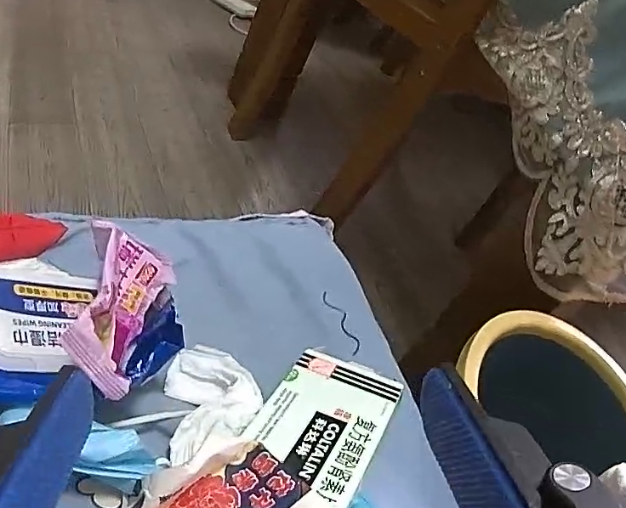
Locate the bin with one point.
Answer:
(545,324)

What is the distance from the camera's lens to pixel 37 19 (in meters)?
0.995

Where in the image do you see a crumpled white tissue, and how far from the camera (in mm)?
(213, 392), 302 mm

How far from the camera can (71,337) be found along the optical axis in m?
0.214

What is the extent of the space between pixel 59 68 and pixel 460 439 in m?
1.034

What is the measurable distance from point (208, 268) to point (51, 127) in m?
0.574

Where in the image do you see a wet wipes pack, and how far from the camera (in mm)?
(9,333), 230 mm

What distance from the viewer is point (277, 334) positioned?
0.361 meters

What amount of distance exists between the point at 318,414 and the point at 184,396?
0.261 ft

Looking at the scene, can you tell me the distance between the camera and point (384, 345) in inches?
15.55

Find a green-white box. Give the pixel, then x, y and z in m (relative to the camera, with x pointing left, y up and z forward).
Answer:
[332,435], at (-0.013, -0.101, 0.281)

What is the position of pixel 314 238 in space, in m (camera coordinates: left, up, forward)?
(-0.001, 0.014, 0.452)

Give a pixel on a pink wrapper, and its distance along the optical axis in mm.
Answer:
(128,316), 282 mm

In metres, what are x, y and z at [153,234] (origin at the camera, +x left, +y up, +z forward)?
(0.118, 0.014, 0.375)

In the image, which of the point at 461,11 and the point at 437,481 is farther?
the point at 461,11

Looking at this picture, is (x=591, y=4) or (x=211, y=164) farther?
(x=211, y=164)

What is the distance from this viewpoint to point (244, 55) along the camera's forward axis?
38.97 inches

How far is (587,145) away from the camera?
0.438m

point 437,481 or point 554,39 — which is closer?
point 437,481

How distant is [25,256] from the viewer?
0.309m

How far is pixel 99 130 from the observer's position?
814 mm

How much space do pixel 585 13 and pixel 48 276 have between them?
511mm
